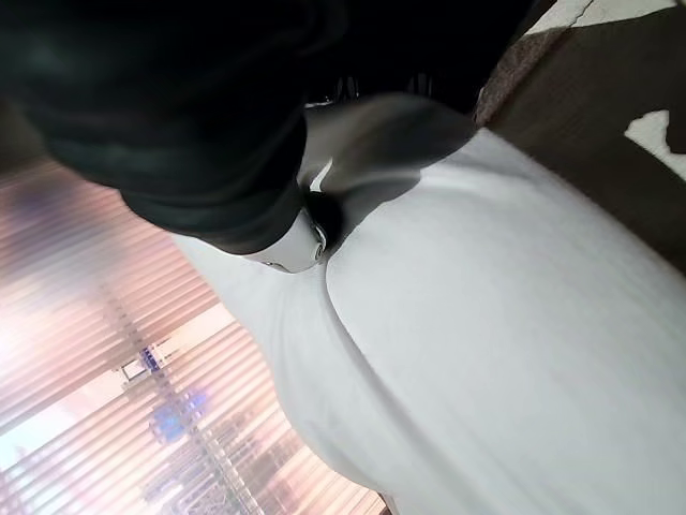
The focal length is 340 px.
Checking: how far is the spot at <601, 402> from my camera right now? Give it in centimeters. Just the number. 9.1
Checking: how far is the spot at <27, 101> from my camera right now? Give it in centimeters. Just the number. 5.3
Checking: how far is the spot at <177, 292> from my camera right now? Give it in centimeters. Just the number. 112.0
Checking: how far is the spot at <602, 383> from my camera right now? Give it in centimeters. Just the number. 9.2
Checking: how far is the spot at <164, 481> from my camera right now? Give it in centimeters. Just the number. 98.3
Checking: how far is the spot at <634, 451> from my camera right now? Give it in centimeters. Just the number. 8.7
